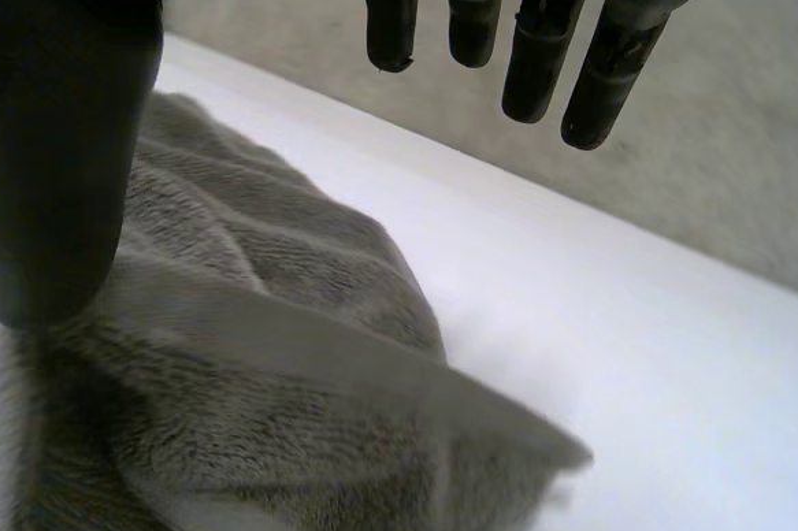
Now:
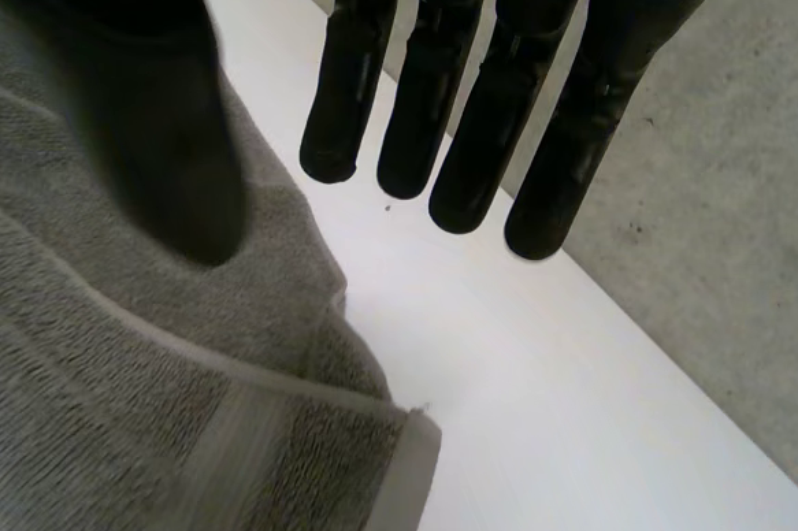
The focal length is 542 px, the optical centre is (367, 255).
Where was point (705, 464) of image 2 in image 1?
[782, 330]
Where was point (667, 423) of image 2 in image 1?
[729, 305]
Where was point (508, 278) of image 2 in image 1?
[524, 230]
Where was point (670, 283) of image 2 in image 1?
[672, 185]
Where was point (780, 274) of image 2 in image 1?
[769, 134]
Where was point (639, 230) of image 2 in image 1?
[624, 147]
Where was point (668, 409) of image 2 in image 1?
[723, 294]
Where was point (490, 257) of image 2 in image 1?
[500, 218]
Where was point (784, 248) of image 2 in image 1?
[762, 109]
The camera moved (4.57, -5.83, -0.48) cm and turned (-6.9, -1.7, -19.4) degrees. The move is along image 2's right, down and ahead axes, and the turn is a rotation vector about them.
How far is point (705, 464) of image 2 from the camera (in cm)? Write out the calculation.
Same point in image 1: (782, 330)
Lens distortion: small
Corrected for the turn = (782, 330) rotated by (6.9, 1.7, 19.4) degrees = (759, 402)
Disparity in y = 402 - 464 = -62 px
Pixels from centre = 402 - 255 = 147 px
Depth = (focal length * move down - pixels from centre * move ahead) / disparity = (542 * (-5.83) - 147 * (-0.48)) / (-62) = (-3159.86 - (-70.56)) / (-62) = -3089.3 / (-62) = 49.8 cm
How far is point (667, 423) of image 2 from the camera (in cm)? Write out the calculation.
Same point in image 1: (729, 305)
Lens distortion: small
Corrected for the turn = (729, 305) rotated by (6.9, 1.7, 19.4) degrees = (719, 361)
Disparity in y = 361 - 423 = -62 px
Pixels from centre = 361 - 255 = 106 px
Depth = (focal length * move down - pixels from centre * move ahead) / disparity = (542 * (-5.83) - 106 * (-0.48)) / (-62) = (-3159.86 - (-50.88)) / (-62) = -3108.98 / (-62) = 50.1 cm
